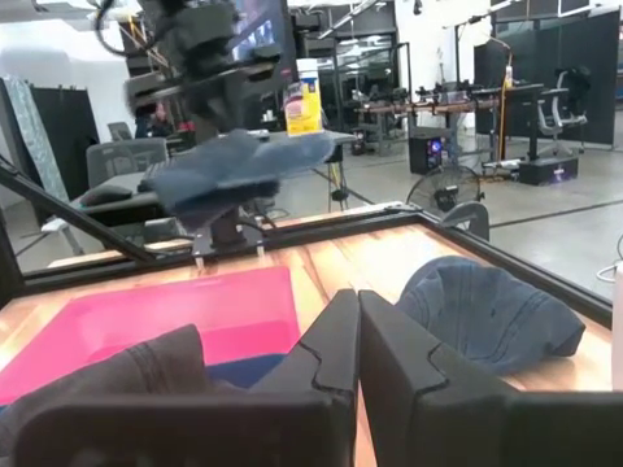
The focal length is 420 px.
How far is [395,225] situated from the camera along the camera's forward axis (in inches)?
31.96

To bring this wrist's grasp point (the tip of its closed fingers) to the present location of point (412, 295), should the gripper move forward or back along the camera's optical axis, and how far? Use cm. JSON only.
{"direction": "forward", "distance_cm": 31.9}

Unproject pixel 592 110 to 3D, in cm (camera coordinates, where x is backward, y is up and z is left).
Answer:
(-432.6, 128.9, -295.5)

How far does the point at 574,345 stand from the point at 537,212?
3187 mm

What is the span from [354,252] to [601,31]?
4880 mm

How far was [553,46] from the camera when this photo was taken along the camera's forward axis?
436.2 centimetres

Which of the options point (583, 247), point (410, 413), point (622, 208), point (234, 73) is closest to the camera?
point (410, 413)

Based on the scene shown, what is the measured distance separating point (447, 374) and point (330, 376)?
18mm

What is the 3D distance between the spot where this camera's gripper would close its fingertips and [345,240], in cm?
66.1

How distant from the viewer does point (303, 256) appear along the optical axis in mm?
715

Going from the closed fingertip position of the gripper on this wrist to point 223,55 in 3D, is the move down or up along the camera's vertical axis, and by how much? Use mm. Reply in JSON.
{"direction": "up", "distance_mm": 214}

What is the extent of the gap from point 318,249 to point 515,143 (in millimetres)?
4637

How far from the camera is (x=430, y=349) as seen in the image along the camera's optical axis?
0.072 metres

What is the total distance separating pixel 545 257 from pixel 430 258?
6.999 ft

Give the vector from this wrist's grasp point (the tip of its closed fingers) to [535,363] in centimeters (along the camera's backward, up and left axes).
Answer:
(-25.5, -9.6, -18.6)

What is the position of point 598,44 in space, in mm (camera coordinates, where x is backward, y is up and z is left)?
(-4144, 1903, -2899)

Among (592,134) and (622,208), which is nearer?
(622,208)

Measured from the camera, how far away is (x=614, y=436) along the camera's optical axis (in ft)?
0.113

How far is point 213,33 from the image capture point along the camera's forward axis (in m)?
0.420

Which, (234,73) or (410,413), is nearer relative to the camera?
(410,413)

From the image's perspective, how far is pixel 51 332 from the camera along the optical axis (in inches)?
16.94

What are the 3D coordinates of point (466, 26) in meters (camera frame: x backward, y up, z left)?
(-4.710, 2.350, -1.762)

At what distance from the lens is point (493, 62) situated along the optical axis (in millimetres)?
4373

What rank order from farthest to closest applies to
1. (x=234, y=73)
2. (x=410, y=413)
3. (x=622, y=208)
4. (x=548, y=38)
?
1. (x=548, y=38)
2. (x=622, y=208)
3. (x=234, y=73)
4. (x=410, y=413)

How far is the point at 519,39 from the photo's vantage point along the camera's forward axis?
4493 mm

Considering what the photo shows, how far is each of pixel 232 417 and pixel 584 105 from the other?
17.716 ft

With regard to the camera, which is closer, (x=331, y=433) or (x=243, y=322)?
(x=331, y=433)
